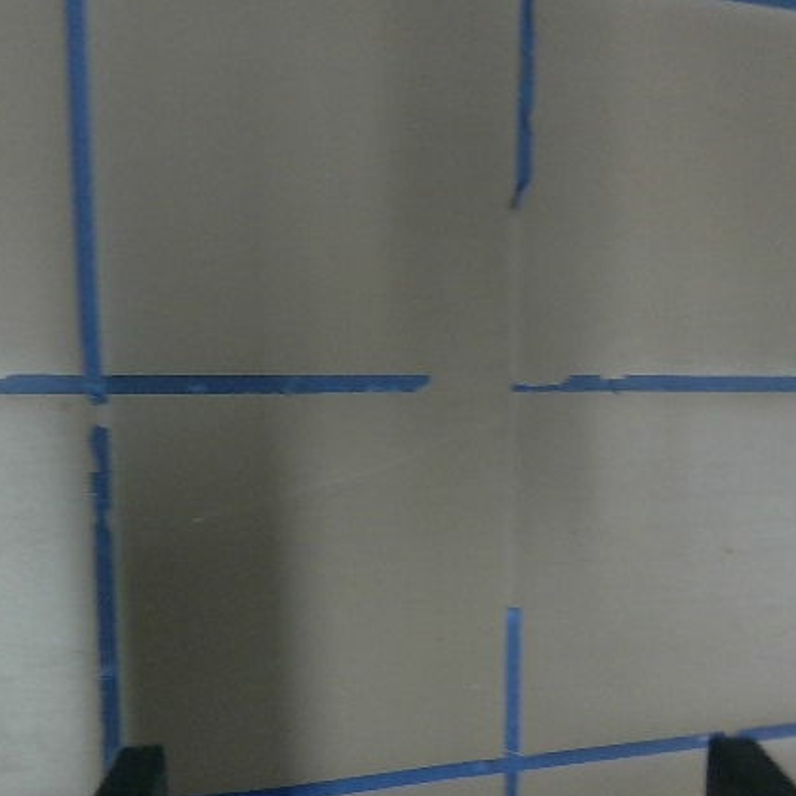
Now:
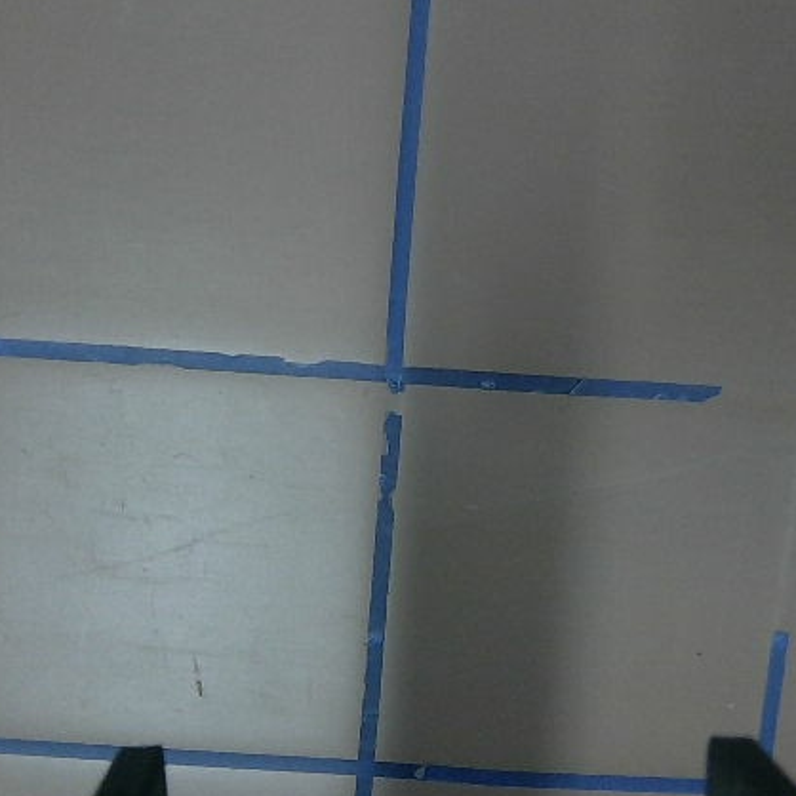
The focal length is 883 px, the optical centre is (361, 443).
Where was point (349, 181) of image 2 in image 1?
[23, 183]
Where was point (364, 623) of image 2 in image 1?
[93, 658]
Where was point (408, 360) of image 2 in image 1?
[107, 369]
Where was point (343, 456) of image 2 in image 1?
[47, 479]
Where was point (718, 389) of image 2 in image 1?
[427, 377]
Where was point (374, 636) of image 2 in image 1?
[106, 671]
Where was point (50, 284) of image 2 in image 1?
out of view
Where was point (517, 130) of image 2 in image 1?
[200, 126]
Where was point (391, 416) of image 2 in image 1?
[96, 429]
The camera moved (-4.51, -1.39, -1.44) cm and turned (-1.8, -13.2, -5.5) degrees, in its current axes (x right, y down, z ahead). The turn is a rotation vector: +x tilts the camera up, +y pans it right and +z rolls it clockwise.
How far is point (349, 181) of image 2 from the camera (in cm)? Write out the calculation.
In image 1: (23, 183)
Lens distortion: small
Corrected for the turn = (23, 183) rotated by (1.8, 13.2, 5.5) degrees = (264, 147)
Parallax in x = 264 − 349 = -85 px
Pixels from centre = 264 − 361 = -97 px
Depth = (focal length × move right − pixels from centre × move ahead) ÷ parallax = (883 × (-4.51) − (-97) × (-1.44)) ÷ (-85) = (-3982.33 − 139.68) ÷ (-85) = -4122.01 ÷ (-85) = 48.5 cm
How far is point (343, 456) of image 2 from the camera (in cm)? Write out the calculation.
In image 1: (47, 479)
Lens distortion: small
Corrected for the turn = (47, 479) rotated by (1.8, 13.2, 5.5) degrees = (262, 431)
Parallax in x = 262 − 343 = -81 px
Pixels from centre = 262 − 361 = -99 px
Depth = (focal length × move right − pixels from centre × move ahead) ÷ parallax = (883 × (-4.51) − (-99) × (-1.44)) ÷ (-81) = (-3982.33 − 142.56) ÷ (-81) = -4124.89 ÷ (-81) = 50.9 cm
